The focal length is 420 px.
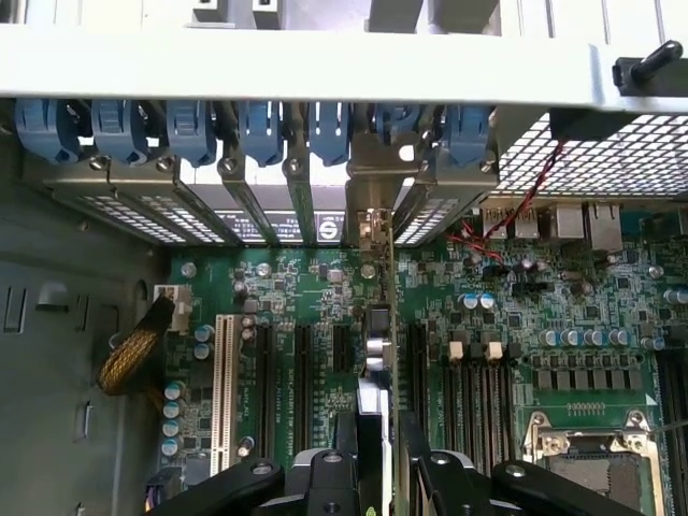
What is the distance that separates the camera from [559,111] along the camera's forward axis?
4.42 inches

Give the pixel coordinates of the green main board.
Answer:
(312, 312)

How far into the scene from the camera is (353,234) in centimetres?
21.1

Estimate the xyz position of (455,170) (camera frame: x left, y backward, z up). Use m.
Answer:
(-0.036, -0.134, 0.029)

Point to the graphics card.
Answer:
(371, 414)

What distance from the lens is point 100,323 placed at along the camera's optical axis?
17.9cm

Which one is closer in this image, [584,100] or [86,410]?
[584,100]

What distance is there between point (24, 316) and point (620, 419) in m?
0.284

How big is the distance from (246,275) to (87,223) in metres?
0.089

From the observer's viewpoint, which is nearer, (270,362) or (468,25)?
(270,362)

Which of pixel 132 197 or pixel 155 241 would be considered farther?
pixel 155 241

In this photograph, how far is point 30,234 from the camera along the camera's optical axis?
13.5 cm

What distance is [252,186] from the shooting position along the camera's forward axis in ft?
0.464

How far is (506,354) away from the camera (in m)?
0.220

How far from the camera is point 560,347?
0.238 meters

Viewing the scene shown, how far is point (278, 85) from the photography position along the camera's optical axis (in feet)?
0.304

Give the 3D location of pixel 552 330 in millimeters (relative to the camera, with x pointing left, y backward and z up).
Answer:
(-115, -232, -37)

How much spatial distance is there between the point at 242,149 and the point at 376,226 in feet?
0.239

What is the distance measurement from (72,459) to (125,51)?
0.488ft
